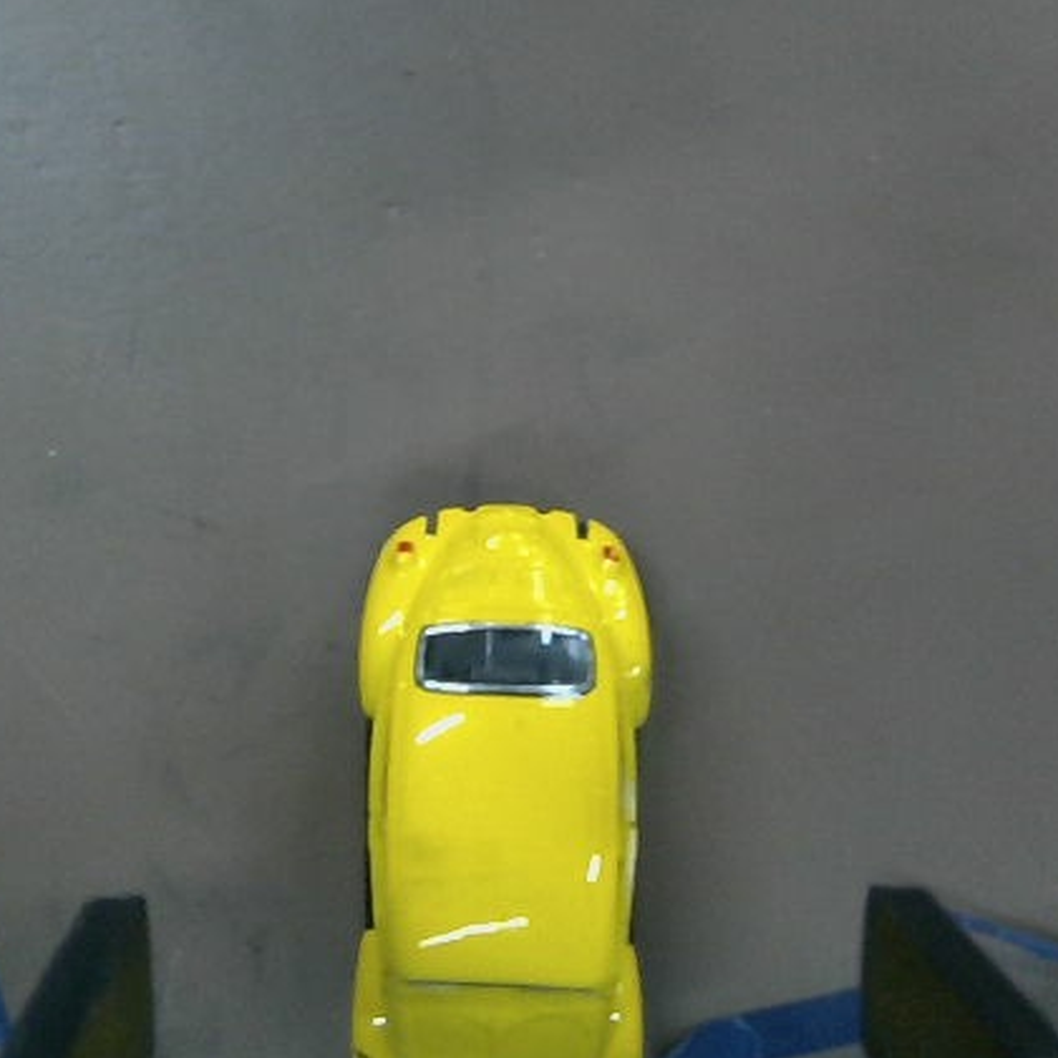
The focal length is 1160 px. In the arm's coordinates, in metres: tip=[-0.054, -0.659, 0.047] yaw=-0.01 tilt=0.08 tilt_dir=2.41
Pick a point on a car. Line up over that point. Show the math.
Car: at (505, 623)
Where the gripper would land: (501, 902)
Offset right in the image ~ 0.002 m
Offset up in the image ~ 0.039 m
Image right, in the arm's axes = (cos(yaw), sin(yaw)) = (cos(-0.01), sin(-0.01)) = (1.000, -0.010)
Image up, in the arm's axes = (-sin(yaw), cos(yaw)) = (0.010, 1.000)
Move = offset right * image right + offset up * image up = 0.002 * (1.000, -0.010) + 0.039 * (0.010, 1.000) = (0.002, 0.039) m
Goal = tip + move = (-0.054, -0.659) + (0.002, 0.039) = (-0.052, -0.620) m
Distance to move = sqrt(0.002**2 + 0.039**2) = 0.039 m
Lined up to begin with (within 0.02 m)? 0.039 >= 0.02, so no
